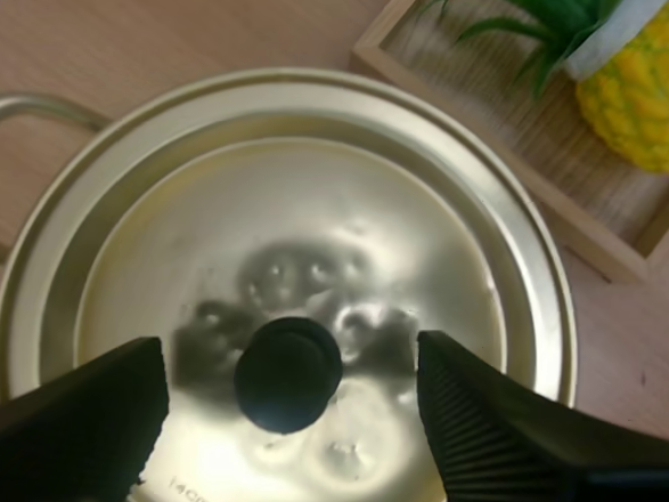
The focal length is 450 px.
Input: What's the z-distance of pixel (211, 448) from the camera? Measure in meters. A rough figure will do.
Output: 0.13 meters
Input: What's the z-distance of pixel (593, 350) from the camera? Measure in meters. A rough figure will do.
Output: 0.21 meters
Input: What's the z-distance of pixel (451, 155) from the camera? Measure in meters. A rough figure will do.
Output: 0.13 meters
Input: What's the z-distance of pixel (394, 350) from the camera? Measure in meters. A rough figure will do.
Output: 0.13 meters
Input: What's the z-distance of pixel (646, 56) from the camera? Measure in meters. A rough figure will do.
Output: 0.15 meters
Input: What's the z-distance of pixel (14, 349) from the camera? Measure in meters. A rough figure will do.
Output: 0.13 meters
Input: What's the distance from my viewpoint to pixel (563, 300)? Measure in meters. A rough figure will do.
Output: 0.13 meters
